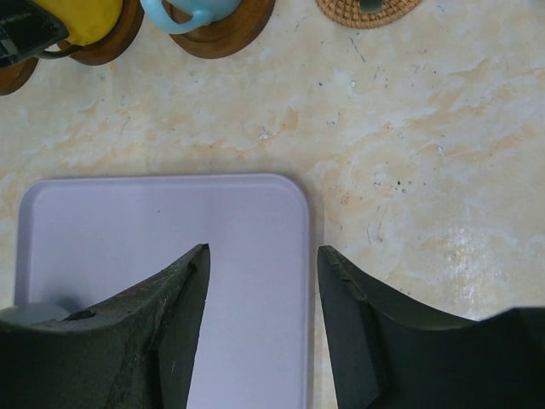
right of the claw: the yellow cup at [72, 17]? nope
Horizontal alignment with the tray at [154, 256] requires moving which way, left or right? Confirmed: left.
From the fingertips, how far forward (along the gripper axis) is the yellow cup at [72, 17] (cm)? Estimated 22.7 centimetres.
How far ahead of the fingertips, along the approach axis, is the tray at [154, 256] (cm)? Approximately 8.2 centimetres.
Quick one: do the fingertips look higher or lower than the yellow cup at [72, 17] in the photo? The fingertips are lower in the photo.
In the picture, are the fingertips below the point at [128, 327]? Nope.
